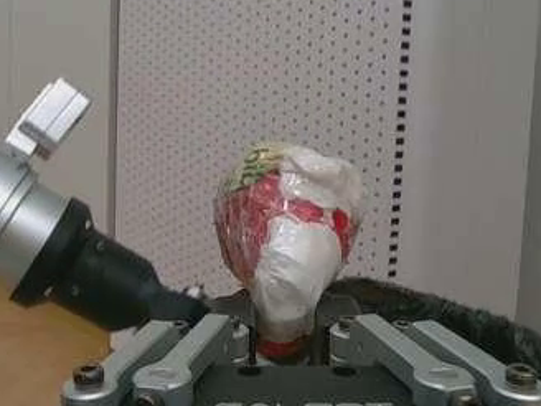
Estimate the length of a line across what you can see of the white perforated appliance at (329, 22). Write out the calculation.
Physical span ≈ 63.9 cm
Edges: (121, 8), (534, 37)
Apparent span = √((534 - 121)² + (37 - 8)²) = 414 px
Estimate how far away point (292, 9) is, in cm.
82.0
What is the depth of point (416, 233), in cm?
71.4
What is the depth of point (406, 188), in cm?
70.6
